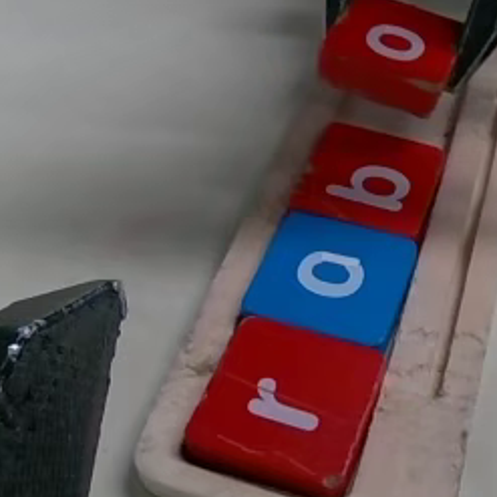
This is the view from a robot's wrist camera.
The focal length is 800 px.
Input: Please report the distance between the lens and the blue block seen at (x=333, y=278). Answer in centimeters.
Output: 17.4 cm.
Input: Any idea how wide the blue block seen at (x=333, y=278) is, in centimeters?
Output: 3.3 cm.
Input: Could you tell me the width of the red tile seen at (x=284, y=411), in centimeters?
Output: 3.1 cm.
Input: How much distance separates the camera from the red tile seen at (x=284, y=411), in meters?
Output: 0.152 m.
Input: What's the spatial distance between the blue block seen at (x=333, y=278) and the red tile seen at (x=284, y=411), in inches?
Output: 1.4 in.
